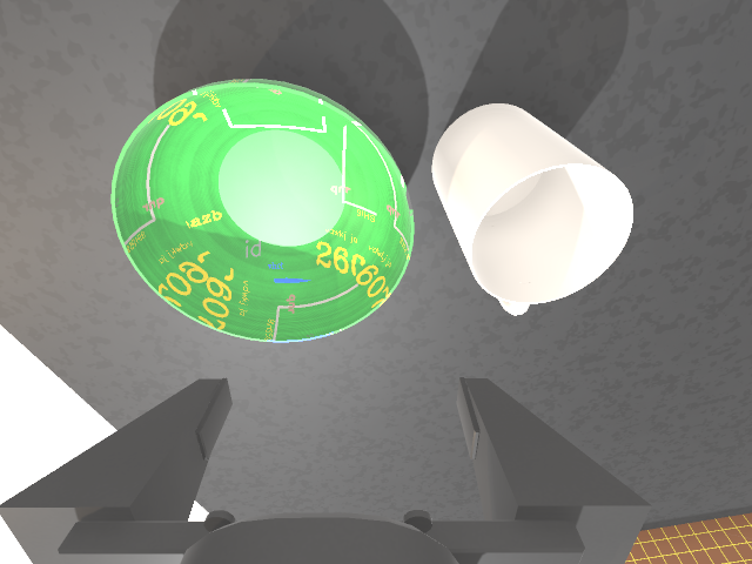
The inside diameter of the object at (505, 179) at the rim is 7.6 centimeters.
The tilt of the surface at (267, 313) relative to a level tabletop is 71 degrees.
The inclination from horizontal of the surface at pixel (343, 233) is 37 degrees.
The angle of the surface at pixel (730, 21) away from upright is 90 degrees.
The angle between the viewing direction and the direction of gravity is 37 degrees.
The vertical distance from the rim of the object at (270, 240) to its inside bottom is 6.1 centimeters.
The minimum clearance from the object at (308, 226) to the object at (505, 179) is 2.2 centimeters.
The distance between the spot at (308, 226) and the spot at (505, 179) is 15.3 centimeters.
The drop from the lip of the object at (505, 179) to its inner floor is 9.8 centimeters.
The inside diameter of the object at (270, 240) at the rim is 15.8 centimeters.
